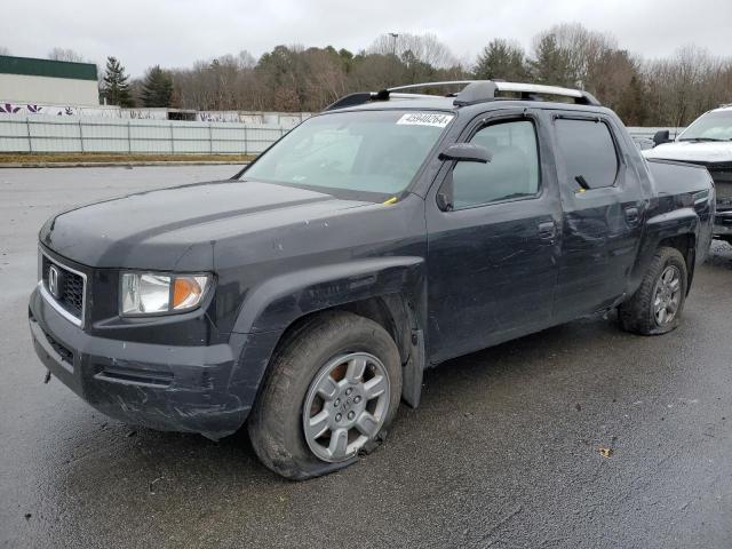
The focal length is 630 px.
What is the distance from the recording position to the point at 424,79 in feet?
255

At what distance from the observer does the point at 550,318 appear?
4.18m

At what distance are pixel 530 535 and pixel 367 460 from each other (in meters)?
0.91

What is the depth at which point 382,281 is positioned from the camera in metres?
3.08

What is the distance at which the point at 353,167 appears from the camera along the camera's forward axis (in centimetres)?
378

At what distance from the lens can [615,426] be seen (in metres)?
3.75

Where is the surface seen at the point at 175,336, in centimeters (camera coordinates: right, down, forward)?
(-79, 26, 262)

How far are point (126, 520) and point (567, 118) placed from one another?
3.66m

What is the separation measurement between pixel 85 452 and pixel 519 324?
2609 millimetres

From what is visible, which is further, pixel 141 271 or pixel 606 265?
pixel 606 265

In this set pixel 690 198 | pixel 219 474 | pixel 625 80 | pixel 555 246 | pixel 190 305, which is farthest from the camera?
pixel 625 80

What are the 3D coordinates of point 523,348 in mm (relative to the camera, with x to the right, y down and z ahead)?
(1255, 589, 5000)

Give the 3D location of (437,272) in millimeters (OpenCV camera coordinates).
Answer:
(383, -9, 3354)

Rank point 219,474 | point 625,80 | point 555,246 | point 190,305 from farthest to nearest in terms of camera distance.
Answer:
point 625,80 → point 555,246 → point 219,474 → point 190,305

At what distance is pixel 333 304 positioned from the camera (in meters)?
2.92

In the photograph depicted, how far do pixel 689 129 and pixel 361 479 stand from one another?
9.24 m

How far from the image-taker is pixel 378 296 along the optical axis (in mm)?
3170

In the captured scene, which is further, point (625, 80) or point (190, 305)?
point (625, 80)

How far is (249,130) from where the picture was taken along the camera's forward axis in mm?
35656

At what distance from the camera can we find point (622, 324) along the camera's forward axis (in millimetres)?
5375

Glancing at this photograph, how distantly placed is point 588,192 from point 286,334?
2482mm

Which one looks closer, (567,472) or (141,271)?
(141,271)

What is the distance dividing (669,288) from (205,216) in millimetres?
4150
